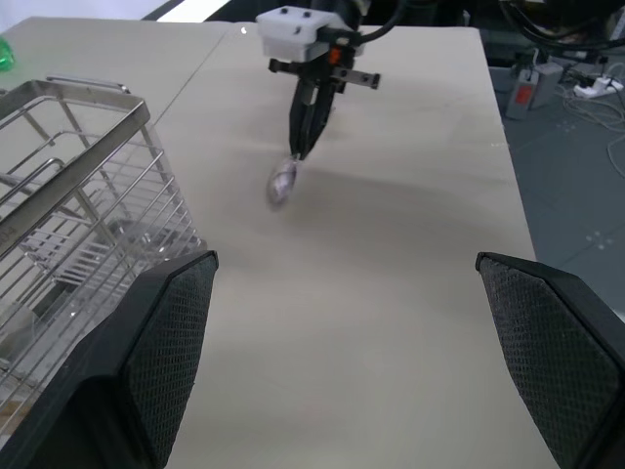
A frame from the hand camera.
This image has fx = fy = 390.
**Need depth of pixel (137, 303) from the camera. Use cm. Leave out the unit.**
6.8

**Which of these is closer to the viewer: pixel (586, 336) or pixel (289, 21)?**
pixel (586, 336)

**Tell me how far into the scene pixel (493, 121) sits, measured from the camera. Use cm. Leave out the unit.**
42.4

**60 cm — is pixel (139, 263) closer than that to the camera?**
yes

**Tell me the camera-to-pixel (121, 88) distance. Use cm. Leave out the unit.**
21.4

